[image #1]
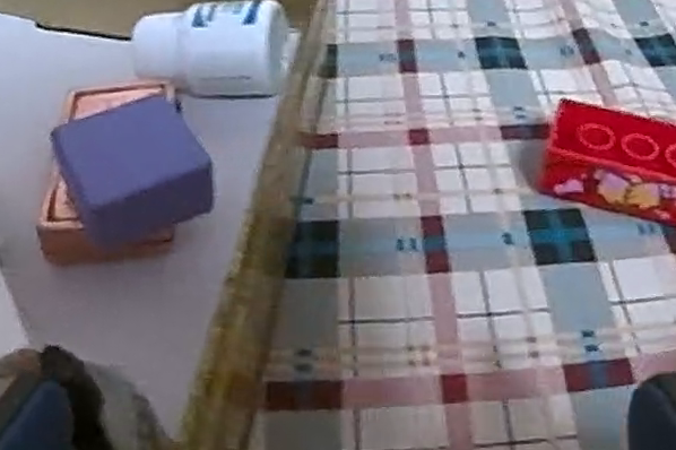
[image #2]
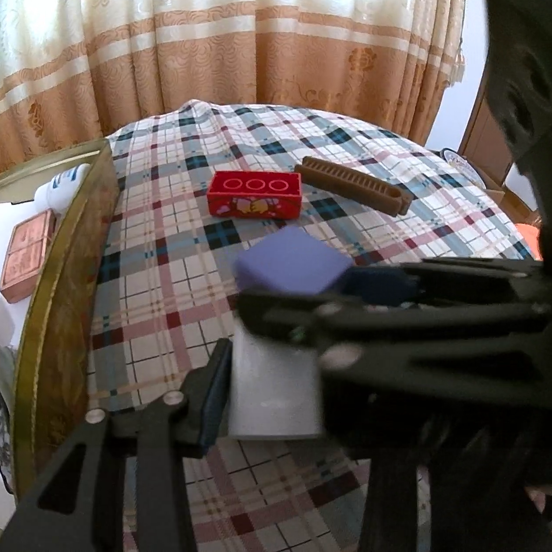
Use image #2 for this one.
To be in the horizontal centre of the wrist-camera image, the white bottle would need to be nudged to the right.
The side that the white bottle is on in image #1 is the left.
